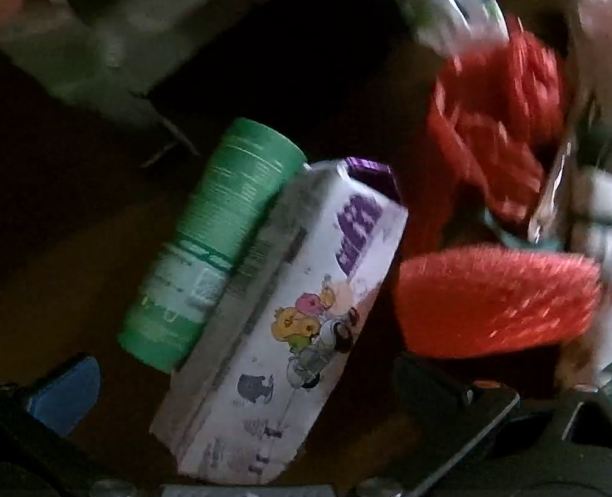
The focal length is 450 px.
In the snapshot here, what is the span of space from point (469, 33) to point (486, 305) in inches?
5.93

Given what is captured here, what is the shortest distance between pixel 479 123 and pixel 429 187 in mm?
45

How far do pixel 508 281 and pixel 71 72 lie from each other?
0.657 feet

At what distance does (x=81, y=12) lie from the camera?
0.15m

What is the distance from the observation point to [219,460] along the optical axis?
189mm

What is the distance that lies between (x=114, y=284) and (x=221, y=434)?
0.408 ft

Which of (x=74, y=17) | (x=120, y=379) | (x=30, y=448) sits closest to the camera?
(x=30, y=448)

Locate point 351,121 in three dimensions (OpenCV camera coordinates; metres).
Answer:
(0.028, -0.076, 0.268)

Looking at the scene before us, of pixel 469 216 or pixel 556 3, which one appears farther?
pixel 556 3

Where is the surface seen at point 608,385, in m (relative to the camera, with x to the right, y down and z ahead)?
(0.156, 0.068, 0.187)

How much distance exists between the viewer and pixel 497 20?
0.23 m

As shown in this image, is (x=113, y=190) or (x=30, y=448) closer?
(x=30, y=448)

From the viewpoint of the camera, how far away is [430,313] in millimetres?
184

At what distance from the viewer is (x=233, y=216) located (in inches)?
8.34

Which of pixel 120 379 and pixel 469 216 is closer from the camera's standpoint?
pixel 469 216

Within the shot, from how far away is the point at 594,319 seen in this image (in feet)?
0.64

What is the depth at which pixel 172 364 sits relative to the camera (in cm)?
21.8

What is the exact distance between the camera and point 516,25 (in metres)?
0.24

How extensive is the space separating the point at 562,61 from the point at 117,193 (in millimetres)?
300

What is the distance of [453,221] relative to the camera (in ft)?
0.74

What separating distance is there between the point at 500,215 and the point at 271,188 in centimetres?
11.8

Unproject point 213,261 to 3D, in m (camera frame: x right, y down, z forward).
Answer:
(-0.044, 0.006, 0.215)

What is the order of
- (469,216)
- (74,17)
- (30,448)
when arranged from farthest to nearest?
1. (469,216)
2. (74,17)
3. (30,448)
